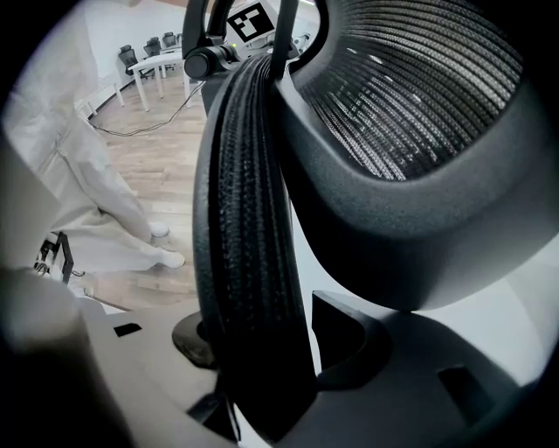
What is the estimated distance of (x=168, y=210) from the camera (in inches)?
34.44

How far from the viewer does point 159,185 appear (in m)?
0.911

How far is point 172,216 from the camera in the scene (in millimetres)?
872
